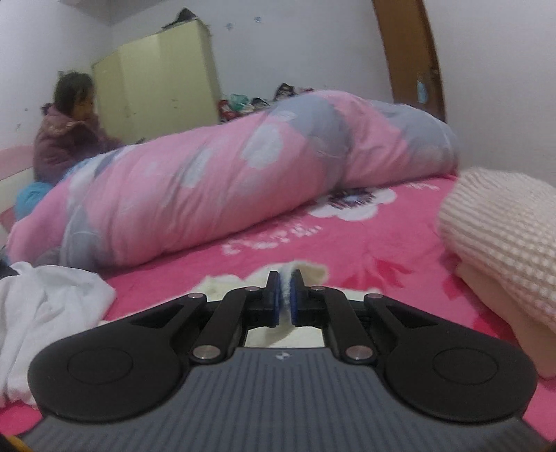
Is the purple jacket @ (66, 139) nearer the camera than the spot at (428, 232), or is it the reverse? the spot at (428, 232)
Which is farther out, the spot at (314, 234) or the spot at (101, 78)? the spot at (101, 78)
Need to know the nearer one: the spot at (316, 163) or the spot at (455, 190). the spot at (455, 190)
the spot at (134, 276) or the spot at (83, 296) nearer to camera the spot at (83, 296)
